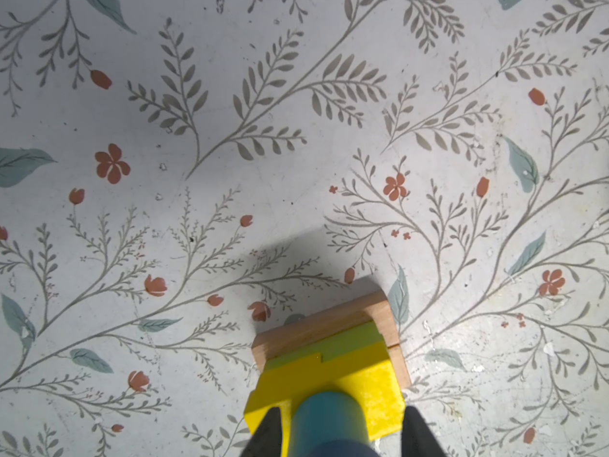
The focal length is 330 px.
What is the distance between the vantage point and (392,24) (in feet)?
0.522

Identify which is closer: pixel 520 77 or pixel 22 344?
pixel 520 77

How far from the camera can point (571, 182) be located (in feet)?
0.542

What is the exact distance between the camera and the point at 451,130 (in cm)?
16.5

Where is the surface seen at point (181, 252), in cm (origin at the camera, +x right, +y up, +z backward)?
(-6.3, -1.2, -18.0)

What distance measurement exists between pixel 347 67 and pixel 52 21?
13.7 centimetres

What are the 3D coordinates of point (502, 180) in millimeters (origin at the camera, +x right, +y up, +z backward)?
(107, 24, -167)

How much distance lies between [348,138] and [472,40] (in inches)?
3.01

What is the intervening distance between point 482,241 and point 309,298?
100mm

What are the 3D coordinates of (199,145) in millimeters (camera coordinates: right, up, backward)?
(-51, 38, -172)

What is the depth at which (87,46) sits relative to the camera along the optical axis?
0.168 meters

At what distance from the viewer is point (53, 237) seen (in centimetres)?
18.2

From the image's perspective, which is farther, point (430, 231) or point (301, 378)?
point (430, 231)

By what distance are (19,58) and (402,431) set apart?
21.9 centimetres

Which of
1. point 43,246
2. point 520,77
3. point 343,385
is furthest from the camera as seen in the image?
point 43,246

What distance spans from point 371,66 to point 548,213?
0.122 metres

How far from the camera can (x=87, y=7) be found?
0.165 metres

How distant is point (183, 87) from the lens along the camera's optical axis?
0.552ft

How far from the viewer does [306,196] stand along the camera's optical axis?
6.81 inches

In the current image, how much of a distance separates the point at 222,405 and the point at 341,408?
0.105m

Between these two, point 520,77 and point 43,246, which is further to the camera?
point 43,246

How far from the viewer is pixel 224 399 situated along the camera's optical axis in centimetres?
19.1

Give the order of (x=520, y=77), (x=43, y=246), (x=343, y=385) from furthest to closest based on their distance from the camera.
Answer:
1. (x=43, y=246)
2. (x=520, y=77)
3. (x=343, y=385)
